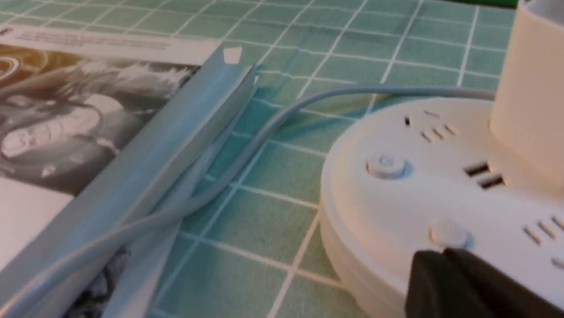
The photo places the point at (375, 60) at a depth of 33.0 cm.
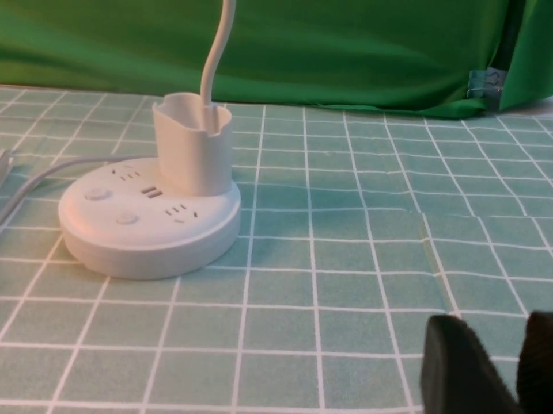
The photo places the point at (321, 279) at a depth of 37.0 cm.
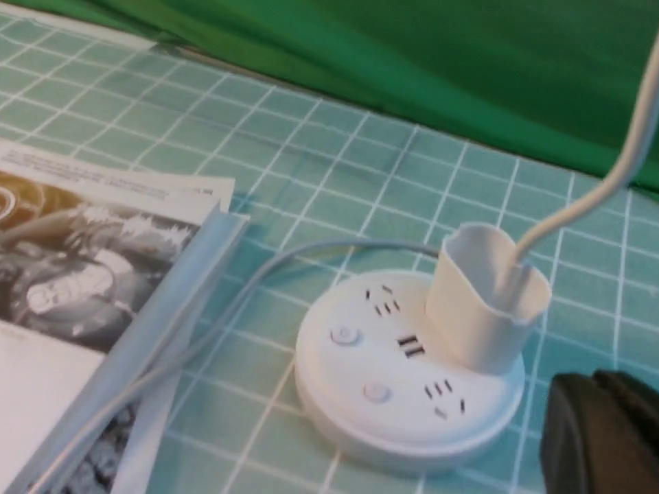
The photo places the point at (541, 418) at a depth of 36.3 cm.
